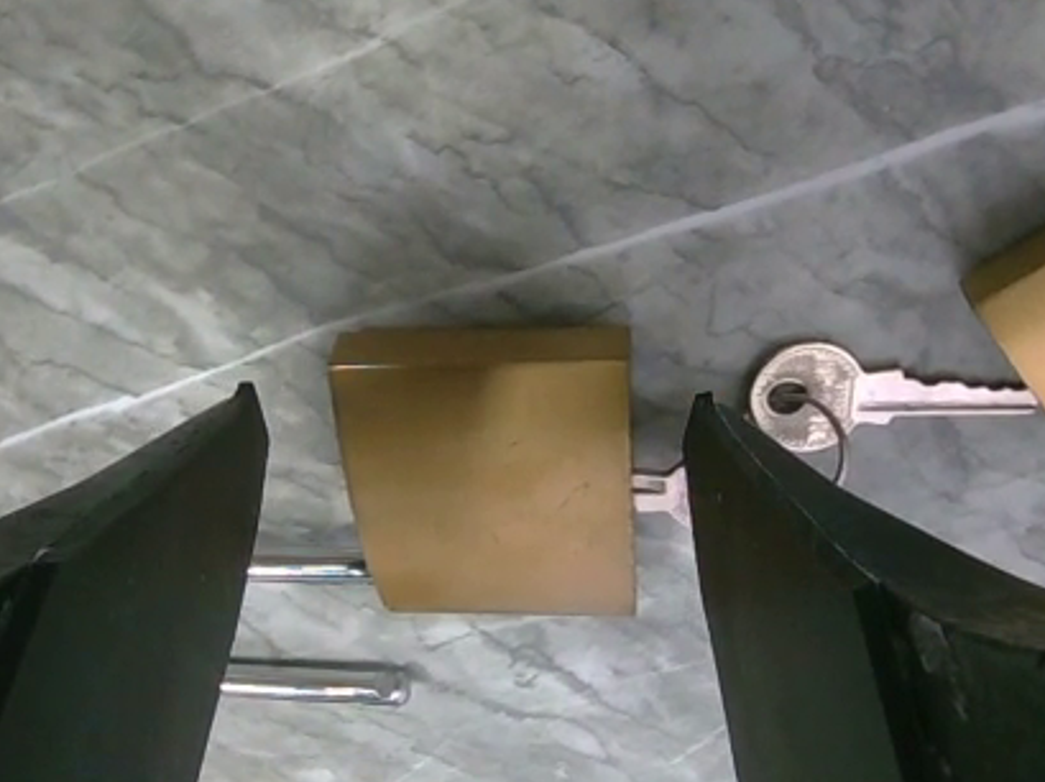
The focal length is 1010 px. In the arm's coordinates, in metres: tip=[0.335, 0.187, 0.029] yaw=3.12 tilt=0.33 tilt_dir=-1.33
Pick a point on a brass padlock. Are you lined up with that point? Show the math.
Brass padlock: at (486, 468)
Going straight down, the gripper lands at: (470, 414)
Offset right in the picture ≈ 0.002 m
Offset up in the picture ≈ -0.011 m
Picture right, in the arm's axes = (cos(yaw), sin(yaw)) = (cos(3.12), sin(3.12)) = (-1.000, 0.022)
Picture up, in the arm's axes = (-sin(yaw), cos(yaw)) = (-0.022, -1.000)
Move = offset right · picture right + offset up · picture up = 0.002 · (-1.000, 0.022) + (-0.011) · (-0.022, -1.000) = (-0.002, 0.011) m
Goal = tip + move = (0.335, 0.187) + (-0.002, 0.011) = (0.333, 0.198) m
Distance to move = √((-0.002)² + 0.011²) = 0.011 m
Lined up (within 0.02 m)? 0.011 < 0.02, so yes
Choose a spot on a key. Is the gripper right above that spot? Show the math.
Key: at (857, 387)
Going straight down, the gripper lands at: (470, 414)
Offset right in the picture ≈ 0.060 m
Offset up in the picture ≈ -0.002 m
Picture right, in the arm's axes = (cos(yaw), sin(yaw)) = (cos(3.12), sin(3.12)) = (-1.000, 0.022)
Picture up, in the arm's axes = (-sin(yaw), cos(yaw)) = (-0.022, -1.000)
Move = offset right · picture right + offset up · picture up = 0.060 · (-1.000, 0.022) + (-0.002) · (-0.022, -1.000) = (-0.060, 0.003) m
Goal = tip + move = (0.335, 0.187) + (-0.060, 0.003) = (0.275, 0.190) m
Distance to move = √((-0.060)² + 0.003²) = 0.060 m
Lined up (within 0.02 m)? 0.060 ≥ 0.02, so no
